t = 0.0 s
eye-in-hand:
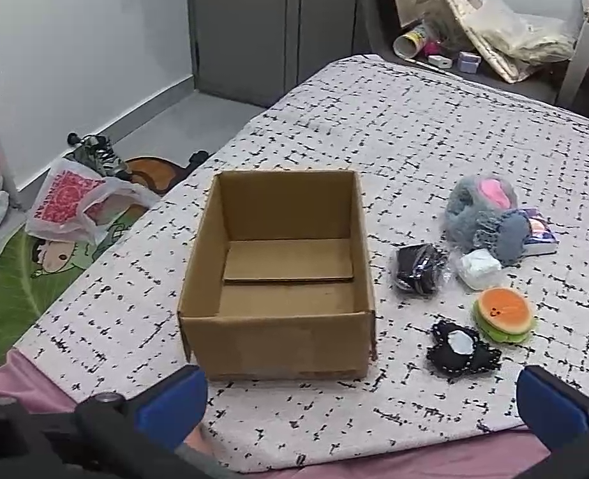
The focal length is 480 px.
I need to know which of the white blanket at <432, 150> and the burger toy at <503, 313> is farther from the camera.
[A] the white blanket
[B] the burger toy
[A]
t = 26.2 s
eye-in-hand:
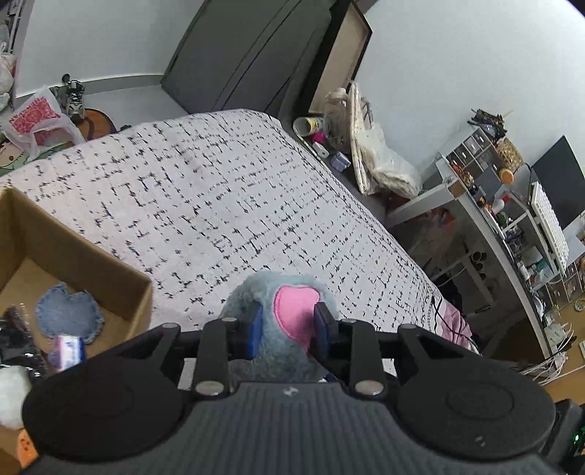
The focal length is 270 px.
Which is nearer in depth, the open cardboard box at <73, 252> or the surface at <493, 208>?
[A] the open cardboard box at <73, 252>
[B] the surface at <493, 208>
[A]
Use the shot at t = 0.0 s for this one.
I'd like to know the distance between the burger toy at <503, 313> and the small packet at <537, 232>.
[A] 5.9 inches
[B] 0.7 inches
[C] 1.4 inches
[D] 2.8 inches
[A]
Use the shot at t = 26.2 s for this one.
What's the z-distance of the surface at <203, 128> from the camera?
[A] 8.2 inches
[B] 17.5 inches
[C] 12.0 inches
[B]
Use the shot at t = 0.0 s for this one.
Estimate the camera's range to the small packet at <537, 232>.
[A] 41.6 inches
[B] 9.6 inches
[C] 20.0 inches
[C]
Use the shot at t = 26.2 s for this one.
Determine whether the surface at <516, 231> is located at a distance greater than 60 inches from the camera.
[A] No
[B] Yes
[A]
